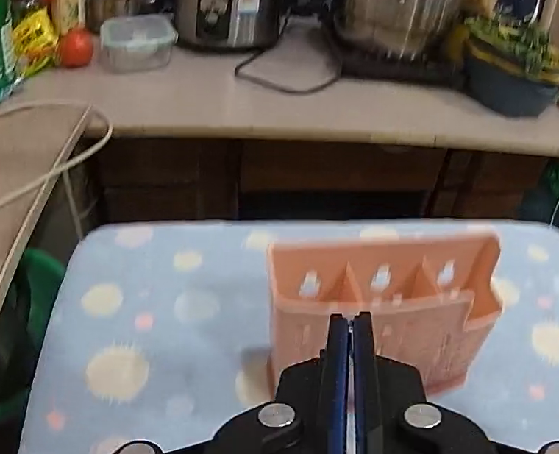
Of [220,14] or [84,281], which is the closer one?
[84,281]

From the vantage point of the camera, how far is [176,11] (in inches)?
34.16

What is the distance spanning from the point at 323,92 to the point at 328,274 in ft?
1.763

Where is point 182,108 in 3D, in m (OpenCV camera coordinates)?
(-0.162, -0.189, 0.707)

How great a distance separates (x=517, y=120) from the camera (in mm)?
818

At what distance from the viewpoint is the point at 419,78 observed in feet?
2.844

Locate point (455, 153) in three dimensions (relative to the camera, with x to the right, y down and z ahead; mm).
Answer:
(369, -155, 894)

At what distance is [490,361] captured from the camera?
0.408 m

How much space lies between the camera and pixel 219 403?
0.371m

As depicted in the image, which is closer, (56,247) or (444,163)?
(56,247)

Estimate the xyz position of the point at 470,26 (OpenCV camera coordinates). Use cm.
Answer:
(38.3, -41.5, 80.8)

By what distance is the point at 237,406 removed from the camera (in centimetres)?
37.1

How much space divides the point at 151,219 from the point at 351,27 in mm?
568

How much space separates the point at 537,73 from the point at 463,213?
380mm

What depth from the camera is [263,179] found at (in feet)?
2.815

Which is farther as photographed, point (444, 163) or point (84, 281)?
point (444, 163)

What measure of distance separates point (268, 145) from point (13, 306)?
1.704 feet

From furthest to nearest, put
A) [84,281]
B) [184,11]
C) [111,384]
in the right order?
[184,11]
[84,281]
[111,384]

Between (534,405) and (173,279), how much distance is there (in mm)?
393

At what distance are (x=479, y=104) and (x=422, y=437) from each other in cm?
92.1

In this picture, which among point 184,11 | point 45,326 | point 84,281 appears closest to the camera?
point 84,281

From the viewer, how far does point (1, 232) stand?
1.368ft

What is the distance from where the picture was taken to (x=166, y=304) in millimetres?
455
